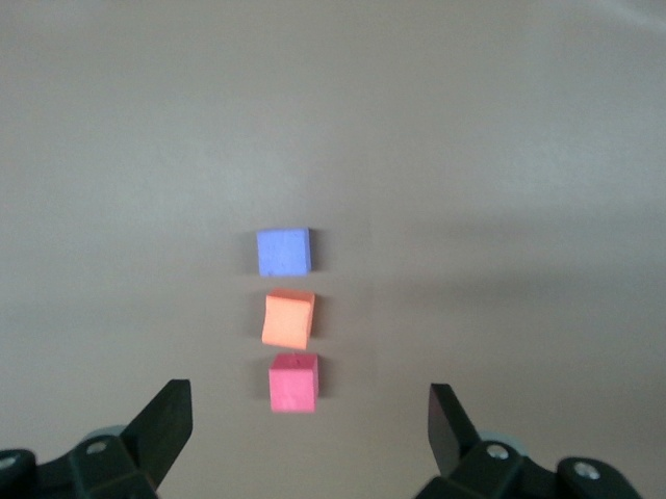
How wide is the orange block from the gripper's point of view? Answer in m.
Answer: about 0.063 m
